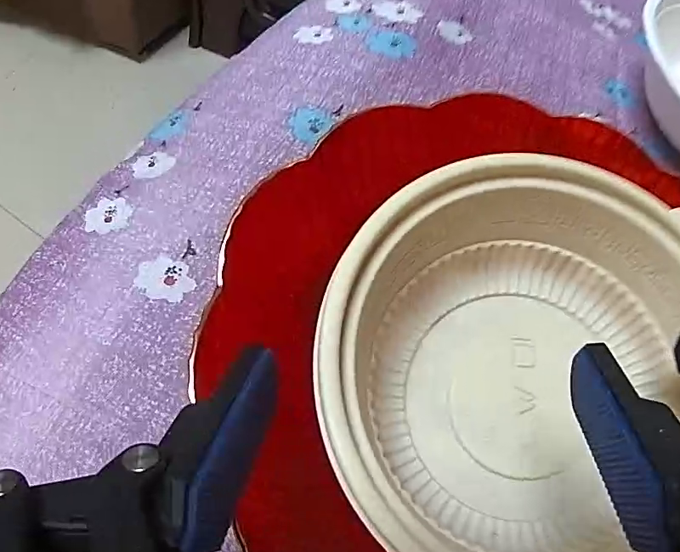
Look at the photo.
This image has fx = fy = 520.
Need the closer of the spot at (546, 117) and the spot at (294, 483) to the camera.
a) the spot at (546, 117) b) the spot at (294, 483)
b
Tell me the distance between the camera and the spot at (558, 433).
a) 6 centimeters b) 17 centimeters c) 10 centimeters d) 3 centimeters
b
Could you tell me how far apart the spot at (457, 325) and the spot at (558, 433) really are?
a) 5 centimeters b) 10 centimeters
a
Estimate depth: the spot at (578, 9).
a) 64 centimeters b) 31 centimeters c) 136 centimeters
b
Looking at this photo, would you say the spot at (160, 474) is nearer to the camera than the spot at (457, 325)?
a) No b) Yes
b
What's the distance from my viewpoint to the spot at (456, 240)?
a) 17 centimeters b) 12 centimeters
a
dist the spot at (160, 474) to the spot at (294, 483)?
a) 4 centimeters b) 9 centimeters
a
